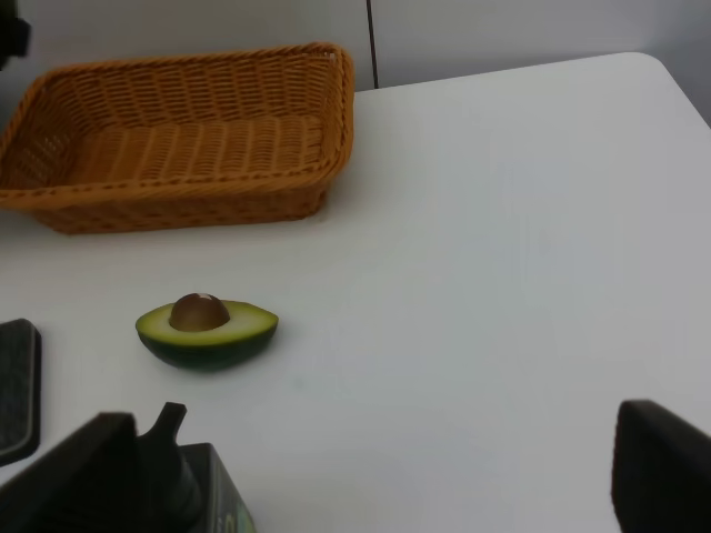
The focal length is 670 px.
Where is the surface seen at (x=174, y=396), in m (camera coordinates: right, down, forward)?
(-0.119, 0.084, 0.450)

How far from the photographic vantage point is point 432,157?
1.946ft

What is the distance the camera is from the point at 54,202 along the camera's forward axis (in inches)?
19.59

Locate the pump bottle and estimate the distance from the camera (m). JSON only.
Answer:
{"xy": [190, 489], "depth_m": 0.280}

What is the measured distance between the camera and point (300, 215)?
0.55 m

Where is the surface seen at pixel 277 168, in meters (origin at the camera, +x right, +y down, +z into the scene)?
(-0.067, -0.092, 0.595)

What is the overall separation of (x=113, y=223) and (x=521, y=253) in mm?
325

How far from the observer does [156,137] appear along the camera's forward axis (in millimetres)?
647

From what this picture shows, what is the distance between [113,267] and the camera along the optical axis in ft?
1.78

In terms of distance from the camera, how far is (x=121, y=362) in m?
0.47

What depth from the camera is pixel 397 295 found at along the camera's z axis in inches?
19.22

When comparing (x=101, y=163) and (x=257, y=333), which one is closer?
(x=257, y=333)

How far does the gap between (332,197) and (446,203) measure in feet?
0.32

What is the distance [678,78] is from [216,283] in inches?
20.41

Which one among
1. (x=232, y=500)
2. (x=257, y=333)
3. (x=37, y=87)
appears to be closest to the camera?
(x=232, y=500)

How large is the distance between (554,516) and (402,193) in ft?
0.94

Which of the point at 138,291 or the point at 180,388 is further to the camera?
the point at 138,291

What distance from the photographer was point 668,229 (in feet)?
1.65
